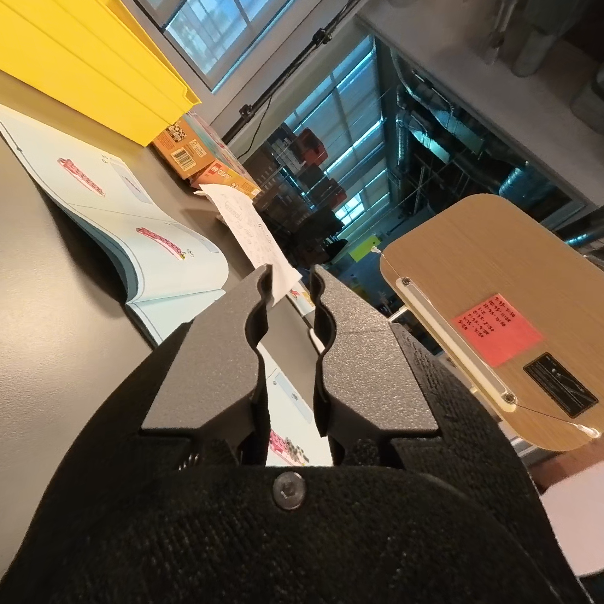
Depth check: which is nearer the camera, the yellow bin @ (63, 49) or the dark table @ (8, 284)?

the dark table

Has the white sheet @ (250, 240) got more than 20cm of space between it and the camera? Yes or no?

yes

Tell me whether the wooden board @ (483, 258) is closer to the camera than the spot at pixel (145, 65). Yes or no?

no

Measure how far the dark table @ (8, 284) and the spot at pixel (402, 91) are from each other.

500.9cm

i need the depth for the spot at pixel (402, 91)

389.8cm

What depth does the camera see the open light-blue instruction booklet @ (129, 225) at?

21.0cm

